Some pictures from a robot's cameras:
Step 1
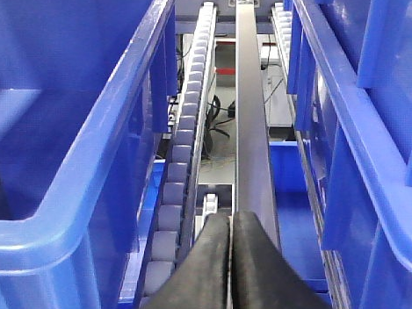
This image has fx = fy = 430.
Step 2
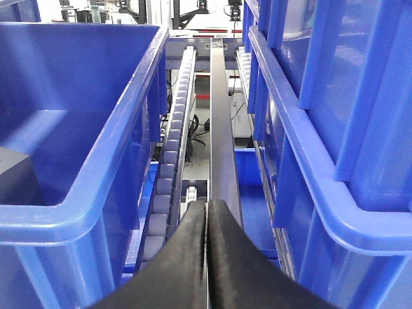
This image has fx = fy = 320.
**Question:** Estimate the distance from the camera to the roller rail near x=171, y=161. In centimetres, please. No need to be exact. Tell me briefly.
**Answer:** 51 cm or so.

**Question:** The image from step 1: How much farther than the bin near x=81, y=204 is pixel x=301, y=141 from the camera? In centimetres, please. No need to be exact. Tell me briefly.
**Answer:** Around 38 cm, I think.

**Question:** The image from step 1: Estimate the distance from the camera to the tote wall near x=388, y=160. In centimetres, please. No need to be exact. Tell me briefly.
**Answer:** It's about 21 cm away.

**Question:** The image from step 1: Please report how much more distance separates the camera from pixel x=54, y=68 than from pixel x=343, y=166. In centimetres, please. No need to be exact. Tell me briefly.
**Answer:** Pixel x=54, y=68 is 32 cm farther back.

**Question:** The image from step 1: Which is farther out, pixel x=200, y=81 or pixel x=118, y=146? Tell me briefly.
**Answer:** Pixel x=200, y=81, I'd say.

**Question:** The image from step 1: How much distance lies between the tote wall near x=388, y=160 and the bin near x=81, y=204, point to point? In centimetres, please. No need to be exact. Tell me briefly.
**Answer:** About 15 cm.

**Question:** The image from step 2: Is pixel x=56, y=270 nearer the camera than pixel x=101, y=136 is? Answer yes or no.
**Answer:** yes

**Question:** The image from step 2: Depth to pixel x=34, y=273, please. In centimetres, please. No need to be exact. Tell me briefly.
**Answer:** About 20 cm.

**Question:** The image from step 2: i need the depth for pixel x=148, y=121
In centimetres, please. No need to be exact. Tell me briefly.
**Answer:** It's roughly 44 cm from the lens.

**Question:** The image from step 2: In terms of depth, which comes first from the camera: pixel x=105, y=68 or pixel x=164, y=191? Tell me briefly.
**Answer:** Pixel x=164, y=191, I think.

